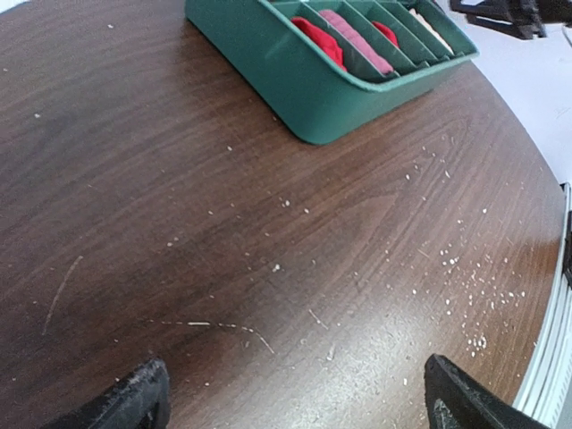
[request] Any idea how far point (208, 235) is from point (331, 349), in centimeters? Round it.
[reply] roughly 11 cm
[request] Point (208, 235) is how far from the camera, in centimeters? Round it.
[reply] roughly 19 cm
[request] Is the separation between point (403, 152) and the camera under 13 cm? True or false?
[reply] false
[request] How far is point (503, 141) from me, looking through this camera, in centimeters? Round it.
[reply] roughly 40 cm
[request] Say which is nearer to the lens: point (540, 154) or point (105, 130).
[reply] point (105, 130)
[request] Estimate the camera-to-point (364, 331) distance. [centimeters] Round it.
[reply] roughly 20 cm
